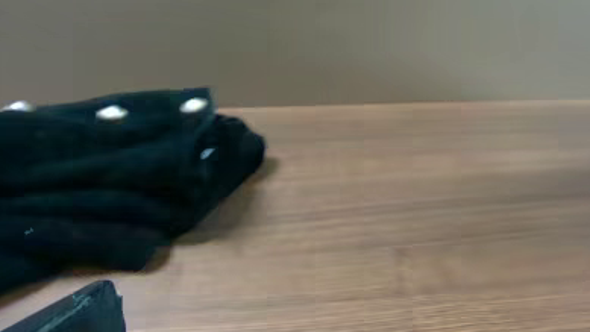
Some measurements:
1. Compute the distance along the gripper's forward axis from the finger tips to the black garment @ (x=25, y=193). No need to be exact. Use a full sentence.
The along-axis distance from the fingertips to the black garment @ (x=25, y=193) works out to 219 mm.
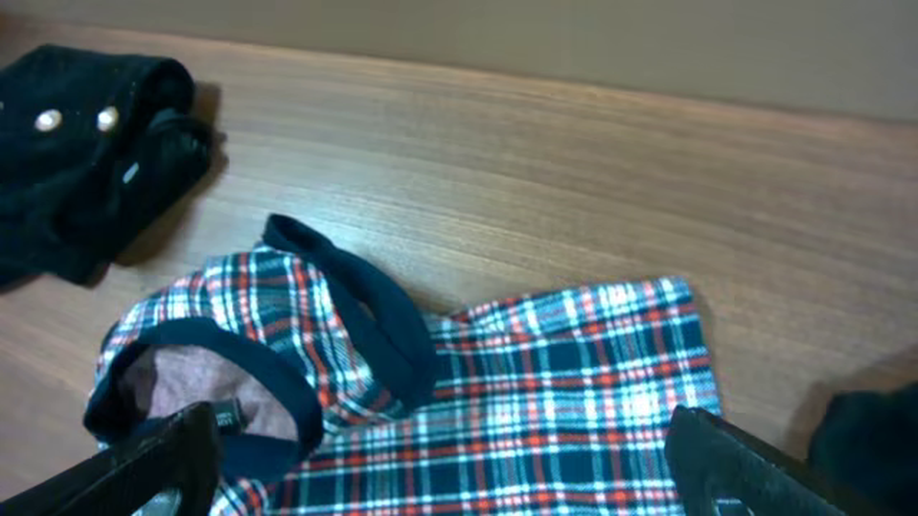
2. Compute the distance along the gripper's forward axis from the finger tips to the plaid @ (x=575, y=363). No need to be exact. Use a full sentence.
The along-axis distance from the fingertips to the plaid @ (x=575, y=363) works out to 175 mm.
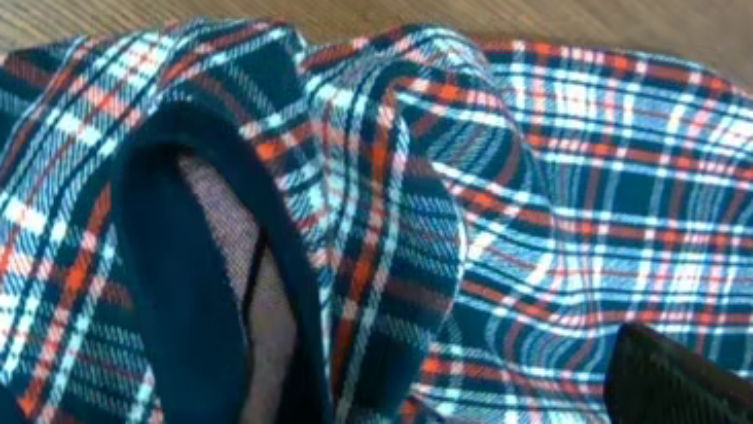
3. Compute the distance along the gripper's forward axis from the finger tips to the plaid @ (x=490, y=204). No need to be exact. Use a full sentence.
The along-axis distance from the fingertips to the plaid @ (x=490, y=204) works out to 129 mm.
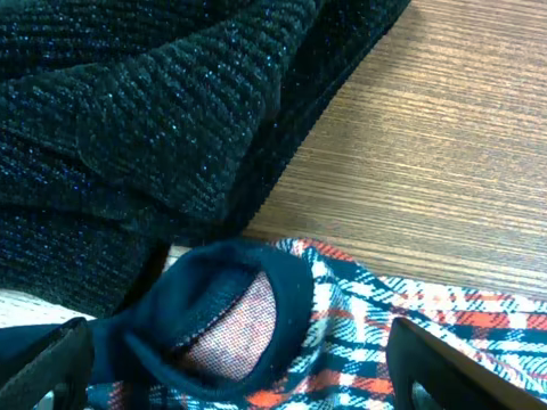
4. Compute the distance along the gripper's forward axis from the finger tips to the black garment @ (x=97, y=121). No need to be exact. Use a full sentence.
The along-axis distance from the fingertips to the black garment @ (x=97, y=121) works out to 7 mm.
